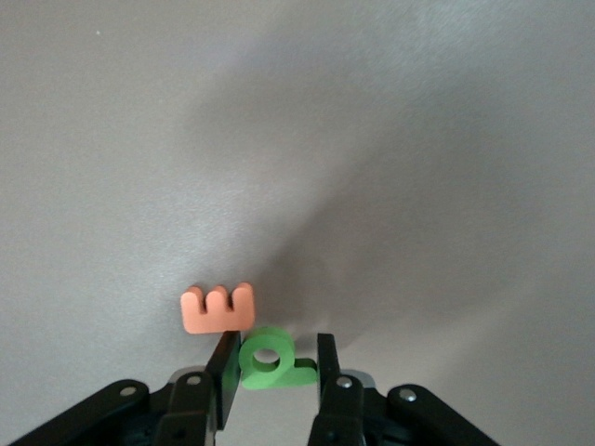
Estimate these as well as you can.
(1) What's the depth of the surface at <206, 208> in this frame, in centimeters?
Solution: 16 centimeters
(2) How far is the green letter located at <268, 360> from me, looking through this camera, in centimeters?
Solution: 17 centimeters
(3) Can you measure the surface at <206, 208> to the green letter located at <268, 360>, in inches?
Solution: 3 inches
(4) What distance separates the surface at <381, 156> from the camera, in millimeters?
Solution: 161 millimeters
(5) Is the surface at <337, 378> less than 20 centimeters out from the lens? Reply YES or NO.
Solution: YES
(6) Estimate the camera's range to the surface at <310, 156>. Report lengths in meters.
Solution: 0.16 meters
